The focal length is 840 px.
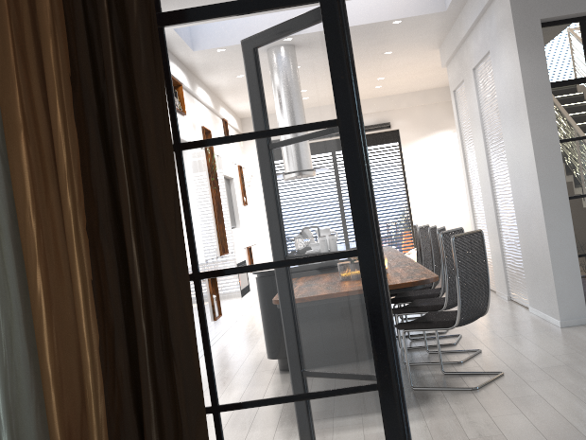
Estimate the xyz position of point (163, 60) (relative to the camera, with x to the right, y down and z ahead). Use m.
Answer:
(-0.51, -0.63, 3.30)

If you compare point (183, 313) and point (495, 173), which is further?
point (495, 173)

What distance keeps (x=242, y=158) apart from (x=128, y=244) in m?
0.61

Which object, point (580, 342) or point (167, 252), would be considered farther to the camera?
point (580, 342)

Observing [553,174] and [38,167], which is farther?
[553,174]

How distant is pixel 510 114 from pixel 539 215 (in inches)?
43.4

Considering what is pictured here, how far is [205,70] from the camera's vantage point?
330 centimetres

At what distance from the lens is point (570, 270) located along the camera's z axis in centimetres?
732

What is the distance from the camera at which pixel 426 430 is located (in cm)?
470

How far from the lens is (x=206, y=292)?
3302mm

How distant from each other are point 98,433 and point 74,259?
615mm

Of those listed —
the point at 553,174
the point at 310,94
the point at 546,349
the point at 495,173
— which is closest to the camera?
the point at 310,94

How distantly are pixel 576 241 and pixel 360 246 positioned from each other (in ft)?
15.8

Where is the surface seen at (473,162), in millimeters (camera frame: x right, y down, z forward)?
(2321, -740, 10710)

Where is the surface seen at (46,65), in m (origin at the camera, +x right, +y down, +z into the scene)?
(-0.88, -0.55, 2.99)

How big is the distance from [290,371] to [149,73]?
1259 millimetres

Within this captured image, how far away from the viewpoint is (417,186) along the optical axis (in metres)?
15.7

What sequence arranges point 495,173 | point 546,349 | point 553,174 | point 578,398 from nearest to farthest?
point 578,398 → point 546,349 → point 553,174 → point 495,173

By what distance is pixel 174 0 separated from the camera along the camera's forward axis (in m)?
3.30

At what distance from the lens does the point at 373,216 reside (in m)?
3.24

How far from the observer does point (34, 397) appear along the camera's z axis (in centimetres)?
305

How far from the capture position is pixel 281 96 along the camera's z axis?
3280 millimetres

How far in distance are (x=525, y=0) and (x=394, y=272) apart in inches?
118
